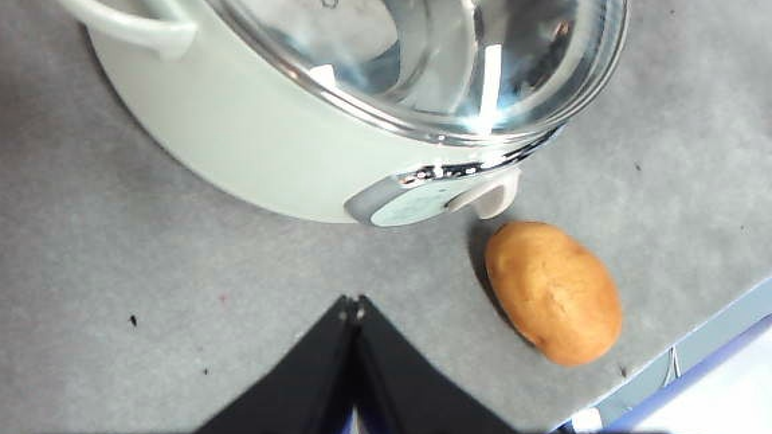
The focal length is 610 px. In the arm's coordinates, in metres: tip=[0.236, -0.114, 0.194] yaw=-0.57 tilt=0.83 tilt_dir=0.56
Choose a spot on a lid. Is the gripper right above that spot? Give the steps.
Lid: at (454, 20)
Going straight down, the gripper lands at: (187, 379)
Offset right in the picture ≈ 0.134 m
Offset up in the picture ≈ 0.215 m
Picture right, in the arm's axes = (cos(yaw), sin(yaw)) = (cos(-0.57), sin(-0.57)) = (0.842, -0.540)
Picture up, in the arm's axes = (-sin(yaw), cos(yaw)) = (0.540, 0.842)
Move = offset right * picture right + offset up * picture up = 0.134 * (0.842, -0.540) + 0.215 * (0.540, 0.842) = (0.229, 0.109) m
Target = tip + move = (0.236, -0.114) + (0.229, 0.109) = (0.465, -0.005) m
Length of the move = sqrt(0.229^2 + 0.109^2) = 0.254 m
Lined up (within 0.02 m)? 0.254 >= 0.02, so no
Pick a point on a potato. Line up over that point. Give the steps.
Potato: at (555, 292)
Going straight down, the gripper lands at: (187, 379)
Offset right in the picture ≈ 0.198 m
Offset up in the picture ≈ 0.052 m
Picture right, in the arm's axes = (cos(yaw), sin(yaw)) = (cos(-0.57), sin(-0.57)) = (0.842, -0.540)
Picture up, in the arm's axes = (-sin(yaw), cos(yaw)) = (0.540, 0.842)
Move = offset right * picture right + offset up * picture up = 0.198 * (0.842, -0.540) + 0.052 * (0.540, 0.842) = (0.195, -0.063) m
Target = tip + move = (0.236, -0.114) + (0.195, -0.063) = (0.431, -0.177) m
Length of the move = sqrt(0.195^2 + (-0.063)^2) = 0.205 m
Already lined up (within 0.02 m)? 0.205 >= 0.02, so no
